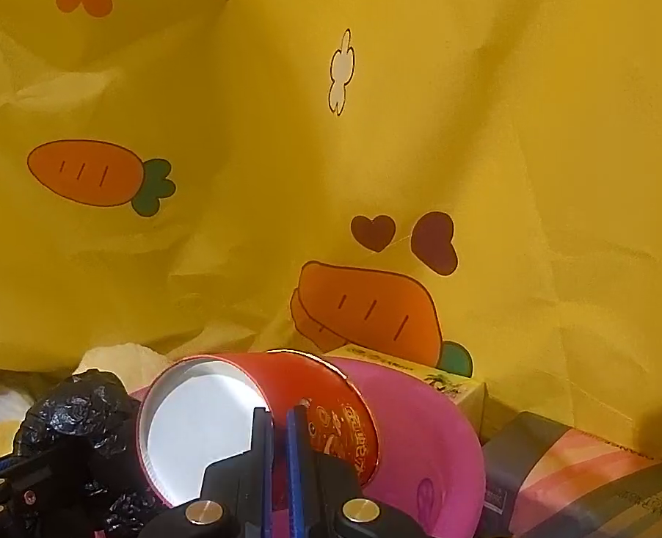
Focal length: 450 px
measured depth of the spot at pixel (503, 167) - 28.6cm
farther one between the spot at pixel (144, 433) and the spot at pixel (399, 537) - The spot at pixel (144, 433)
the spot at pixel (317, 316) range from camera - 43.5cm
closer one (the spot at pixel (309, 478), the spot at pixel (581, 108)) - The spot at pixel (309, 478)
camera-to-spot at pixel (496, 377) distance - 33.4cm
